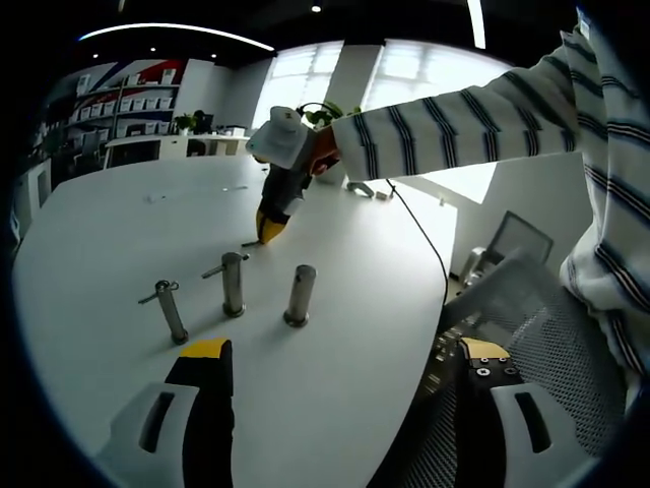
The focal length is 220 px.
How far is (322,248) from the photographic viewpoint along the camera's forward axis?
0.373 metres

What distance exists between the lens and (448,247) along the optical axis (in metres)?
0.597

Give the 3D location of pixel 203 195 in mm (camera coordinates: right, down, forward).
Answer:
(-332, -128, 433)

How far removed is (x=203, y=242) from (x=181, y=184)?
13.44 inches

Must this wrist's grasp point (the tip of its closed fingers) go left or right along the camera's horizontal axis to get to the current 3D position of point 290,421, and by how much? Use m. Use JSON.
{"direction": "left", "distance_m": 0.041}

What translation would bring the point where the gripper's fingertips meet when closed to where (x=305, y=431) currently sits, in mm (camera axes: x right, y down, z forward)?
(-30, 78, 0)

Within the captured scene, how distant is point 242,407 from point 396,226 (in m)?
0.590

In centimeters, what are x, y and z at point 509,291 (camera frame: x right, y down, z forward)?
(22.4, 5.6, 21.6)

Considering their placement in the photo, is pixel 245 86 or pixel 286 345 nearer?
pixel 286 345

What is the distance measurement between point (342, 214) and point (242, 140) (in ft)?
9.677

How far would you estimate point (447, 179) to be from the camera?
6.769ft

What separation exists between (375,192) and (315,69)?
3.118 m

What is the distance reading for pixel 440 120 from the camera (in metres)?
0.190

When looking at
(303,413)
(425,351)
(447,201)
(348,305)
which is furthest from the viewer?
(447,201)

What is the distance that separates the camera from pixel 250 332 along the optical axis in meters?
0.183

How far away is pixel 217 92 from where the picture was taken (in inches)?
136.99

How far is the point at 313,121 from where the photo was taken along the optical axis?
79.6 cm

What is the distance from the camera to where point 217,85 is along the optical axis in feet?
11.083

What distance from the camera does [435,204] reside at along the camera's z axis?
1.372 m

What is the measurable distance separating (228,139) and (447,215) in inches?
128.80

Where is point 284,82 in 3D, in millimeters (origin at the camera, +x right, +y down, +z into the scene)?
(-1003, -2992, 2929)

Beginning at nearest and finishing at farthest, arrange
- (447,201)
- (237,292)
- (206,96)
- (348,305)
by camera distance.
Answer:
(237,292) < (348,305) < (447,201) < (206,96)

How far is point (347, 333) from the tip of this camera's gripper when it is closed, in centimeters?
11.0

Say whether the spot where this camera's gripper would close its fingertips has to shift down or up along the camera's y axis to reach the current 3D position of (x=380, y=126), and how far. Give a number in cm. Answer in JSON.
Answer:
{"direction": "up", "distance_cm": 20.1}

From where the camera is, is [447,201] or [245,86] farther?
[245,86]

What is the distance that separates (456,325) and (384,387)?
0.554 feet

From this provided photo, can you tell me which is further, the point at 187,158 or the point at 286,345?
the point at 187,158
